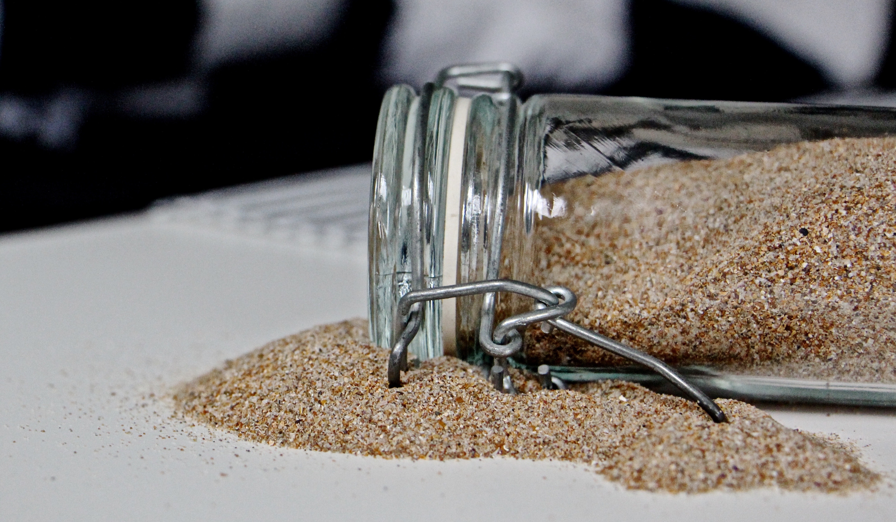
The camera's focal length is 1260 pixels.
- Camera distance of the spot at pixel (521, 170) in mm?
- I'd say 227 millimetres.
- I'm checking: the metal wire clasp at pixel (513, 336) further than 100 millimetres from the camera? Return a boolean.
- True
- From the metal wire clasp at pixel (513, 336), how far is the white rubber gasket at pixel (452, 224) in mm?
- Around 23 millimetres, point to point.
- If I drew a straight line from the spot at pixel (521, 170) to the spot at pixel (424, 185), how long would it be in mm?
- Straight line: 19 millimetres.
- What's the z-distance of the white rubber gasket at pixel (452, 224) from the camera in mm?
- Its depth is about 224 millimetres.
